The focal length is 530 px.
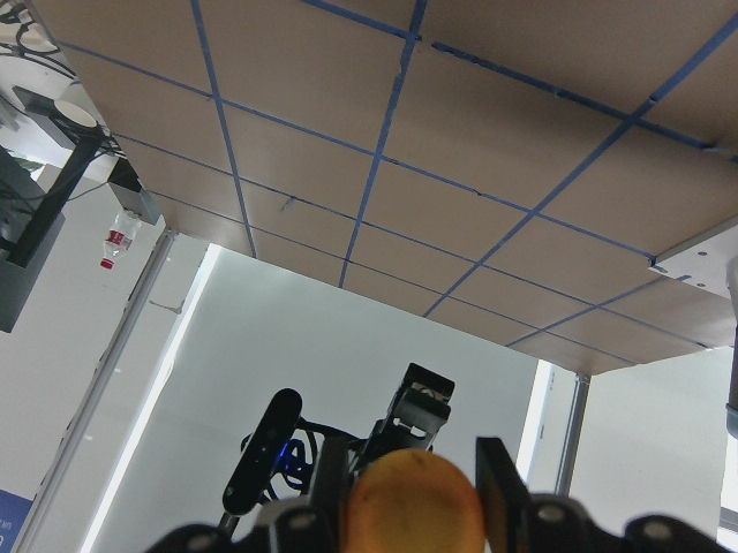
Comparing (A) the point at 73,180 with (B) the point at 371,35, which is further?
(A) the point at 73,180

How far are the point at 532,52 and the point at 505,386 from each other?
1.852 metres

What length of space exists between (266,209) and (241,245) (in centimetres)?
32.3

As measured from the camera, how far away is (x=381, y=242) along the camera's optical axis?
1.056 meters

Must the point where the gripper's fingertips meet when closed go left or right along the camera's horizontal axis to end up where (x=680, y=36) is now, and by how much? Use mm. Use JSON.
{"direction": "right", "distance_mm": 242}

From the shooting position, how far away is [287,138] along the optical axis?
31.08 inches

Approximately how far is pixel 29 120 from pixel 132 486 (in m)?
1.536

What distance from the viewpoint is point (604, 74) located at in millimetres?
500

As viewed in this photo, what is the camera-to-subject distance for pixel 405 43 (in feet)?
1.776

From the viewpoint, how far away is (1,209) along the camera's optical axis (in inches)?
43.02

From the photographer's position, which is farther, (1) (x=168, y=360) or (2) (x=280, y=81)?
(1) (x=168, y=360)

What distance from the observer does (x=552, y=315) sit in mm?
1142

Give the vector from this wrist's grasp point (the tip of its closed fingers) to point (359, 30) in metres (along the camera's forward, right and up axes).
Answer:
(0.383, -0.028, 0.307)

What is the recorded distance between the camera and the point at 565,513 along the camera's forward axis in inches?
4.34

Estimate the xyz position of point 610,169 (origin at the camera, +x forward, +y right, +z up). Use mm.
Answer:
(629, 277, 122)

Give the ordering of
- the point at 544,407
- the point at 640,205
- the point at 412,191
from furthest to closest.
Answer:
the point at 544,407
the point at 412,191
the point at 640,205

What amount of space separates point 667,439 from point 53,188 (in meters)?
2.453

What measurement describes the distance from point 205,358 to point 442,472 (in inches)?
86.24

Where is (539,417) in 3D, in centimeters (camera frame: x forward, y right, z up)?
(215.6, 66.0, -58.7)

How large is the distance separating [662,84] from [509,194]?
275 millimetres

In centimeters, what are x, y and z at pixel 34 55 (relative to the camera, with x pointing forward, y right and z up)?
(90.0, -58.2, 37.0)

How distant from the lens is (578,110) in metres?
0.553

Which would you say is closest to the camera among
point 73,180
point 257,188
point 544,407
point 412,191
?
point 412,191

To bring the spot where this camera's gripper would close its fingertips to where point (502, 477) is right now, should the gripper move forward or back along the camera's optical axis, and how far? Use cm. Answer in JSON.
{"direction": "back", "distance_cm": 3.4}

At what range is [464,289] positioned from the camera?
116.2 centimetres

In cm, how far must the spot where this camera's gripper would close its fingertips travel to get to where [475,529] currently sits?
3.8

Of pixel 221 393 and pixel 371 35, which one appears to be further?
pixel 221 393
